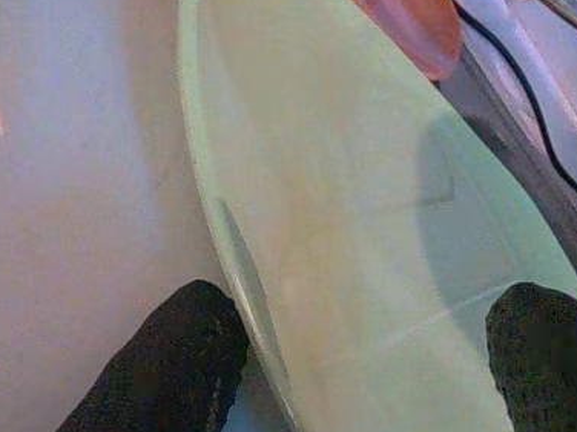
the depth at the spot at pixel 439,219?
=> About 0.224m from the camera.
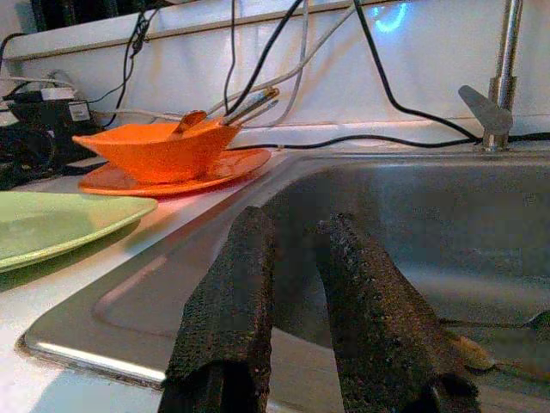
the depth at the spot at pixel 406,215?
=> About 0.451m from the camera.
